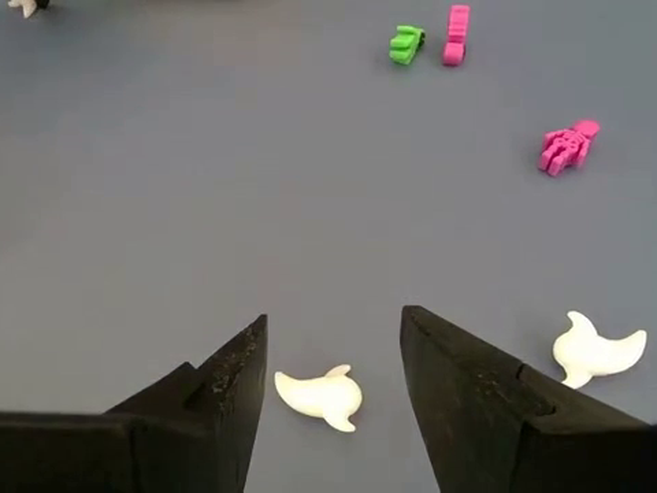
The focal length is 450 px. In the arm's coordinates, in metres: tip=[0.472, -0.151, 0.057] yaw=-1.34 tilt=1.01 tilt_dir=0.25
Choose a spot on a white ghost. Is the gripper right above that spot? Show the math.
White ghost: pixel (319, 397)
Where the gripper would land: (317, 398)
Error right in the image ≈ 0.000 m
Error up in the image ≈ 0.000 m
Image right, in the arm's axes = (cos(yaw), sin(yaw)) = (cos(-1.34), sin(-1.34)) = (0.229, -0.973)
Image up, in the arm's axes = (-sin(yaw), cos(yaw)) = (0.973, 0.229)
Move = error right × image right + error up × image up = 0.000 × (0.229, -0.973) + 0.000 × (0.973, 0.229) = (0.000, 0.000) m
New position = tip + move = (0.472, -0.151) + (0.000, 0.000) = (0.472, -0.151) m
Distance to move = √(0.000² + 0.000²) = 0.000 m
Lined up (within 0.02 m)? 0.000 < 0.02, so yes
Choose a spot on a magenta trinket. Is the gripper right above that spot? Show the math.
Magenta trinket: pixel (565, 145)
Where the gripper would land: (317, 398)
Error right in the image ≈ 0.119 m
Error up in the image ≈ 0.112 m
Image right, in the arm's axes = (cos(yaw), sin(yaw)) = (cos(-1.34), sin(-1.34)) = (0.229, -0.973)
Image up, in the arm's axes = (-sin(yaw), cos(yaw)) = (0.973, 0.229)
Move = error right × image right + error up × image up = 0.119 × (0.229, -0.973) + 0.112 × (0.973, 0.229) = (0.136, -0.090) m
New position = tip + move = (0.472, -0.151) + (0.136, -0.090) = (0.608, -0.241) m
Distance to move = √(0.136² + (-0.090)²) = 0.163 m
Lined up (within 0.02 m)? 0.163 ≥ 0.02, so no
